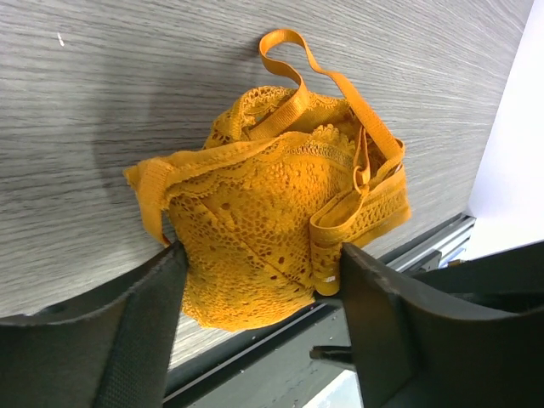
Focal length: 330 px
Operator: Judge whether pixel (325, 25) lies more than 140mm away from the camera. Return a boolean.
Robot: True
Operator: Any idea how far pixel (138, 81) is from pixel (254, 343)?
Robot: 223mm
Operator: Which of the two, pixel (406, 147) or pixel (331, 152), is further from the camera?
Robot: Pixel (406, 147)
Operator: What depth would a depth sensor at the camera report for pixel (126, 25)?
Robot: 125mm
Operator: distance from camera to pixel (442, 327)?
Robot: 60mm
